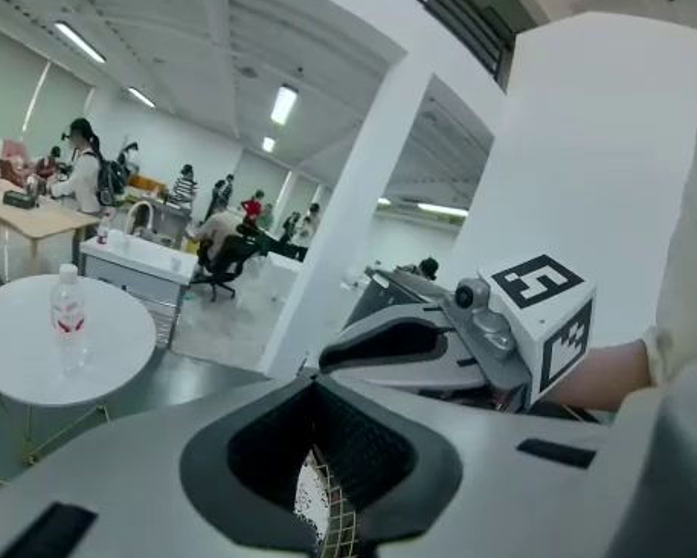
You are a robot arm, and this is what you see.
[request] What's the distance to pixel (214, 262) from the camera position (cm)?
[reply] The distance from the camera to pixel (214, 262) is 230.7 cm.
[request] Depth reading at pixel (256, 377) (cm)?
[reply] Pixel (256, 377) lies at roughly 49.8 cm from the camera.
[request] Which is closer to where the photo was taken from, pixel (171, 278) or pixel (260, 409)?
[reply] Comparing pixel (171, 278) with pixel (260, 409), the nearer to the camera is pixel (260, 409).
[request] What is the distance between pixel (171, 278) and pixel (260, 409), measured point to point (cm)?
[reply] The actual distance between pixel (171, 278) and pixel (260, 409) is close to 135.6 cm.
